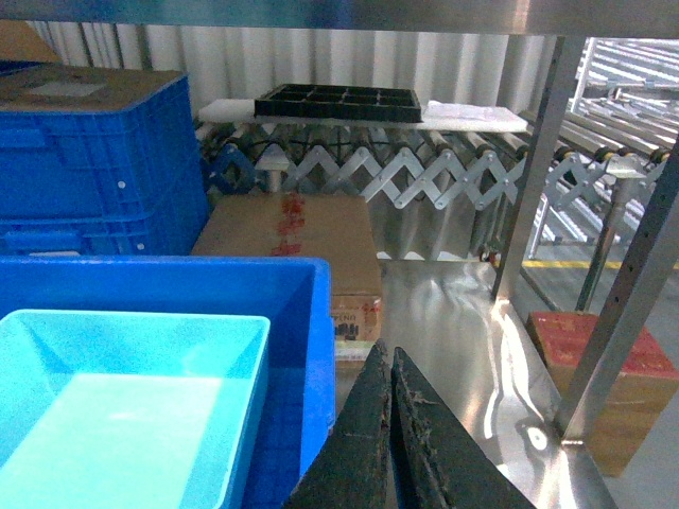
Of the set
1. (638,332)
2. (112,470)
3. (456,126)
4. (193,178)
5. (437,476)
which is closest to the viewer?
(437,476)

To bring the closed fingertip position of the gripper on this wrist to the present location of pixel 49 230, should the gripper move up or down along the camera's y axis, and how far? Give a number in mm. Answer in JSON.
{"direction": "up", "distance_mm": 73}

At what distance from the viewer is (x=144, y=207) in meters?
0.661

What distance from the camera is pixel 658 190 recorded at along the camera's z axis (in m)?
0.527

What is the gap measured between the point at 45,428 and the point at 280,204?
0.686 meters

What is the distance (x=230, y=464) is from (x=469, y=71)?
1646 mm

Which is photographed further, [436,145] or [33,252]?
[436,145]

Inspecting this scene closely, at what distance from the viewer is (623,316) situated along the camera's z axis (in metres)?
0.604

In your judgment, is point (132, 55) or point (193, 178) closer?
point (193, 178)

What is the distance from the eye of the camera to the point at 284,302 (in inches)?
20.68

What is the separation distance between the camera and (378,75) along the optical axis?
63.56 inches

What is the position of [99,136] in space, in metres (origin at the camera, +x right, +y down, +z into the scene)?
(-0.348, -0.180, 0.596)

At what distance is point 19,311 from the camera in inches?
20.06

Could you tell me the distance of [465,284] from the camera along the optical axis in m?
1.094

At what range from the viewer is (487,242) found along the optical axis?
1907mm

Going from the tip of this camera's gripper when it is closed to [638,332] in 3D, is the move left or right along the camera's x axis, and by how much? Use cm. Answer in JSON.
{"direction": "right", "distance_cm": 42.3}

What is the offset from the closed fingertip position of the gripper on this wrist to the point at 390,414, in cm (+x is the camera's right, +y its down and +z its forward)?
(0.0, 0.7, -1.7)

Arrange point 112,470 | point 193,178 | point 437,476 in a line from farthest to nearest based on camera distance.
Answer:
point 193,178 > point 112,470 > point 437,476

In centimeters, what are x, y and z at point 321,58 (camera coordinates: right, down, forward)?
(-9.1, -78.8, 162.7)

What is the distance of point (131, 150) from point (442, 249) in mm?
1538

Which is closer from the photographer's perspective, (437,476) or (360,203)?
(437,476)

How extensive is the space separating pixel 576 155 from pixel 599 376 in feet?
2.211

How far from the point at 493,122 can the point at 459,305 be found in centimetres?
58.9

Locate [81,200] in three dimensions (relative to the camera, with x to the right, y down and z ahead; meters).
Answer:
(-0.400, -0.094, 0.639)

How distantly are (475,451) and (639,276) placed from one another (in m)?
0.622

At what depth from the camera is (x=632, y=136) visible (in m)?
1.281

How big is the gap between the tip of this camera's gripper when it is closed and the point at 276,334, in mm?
464
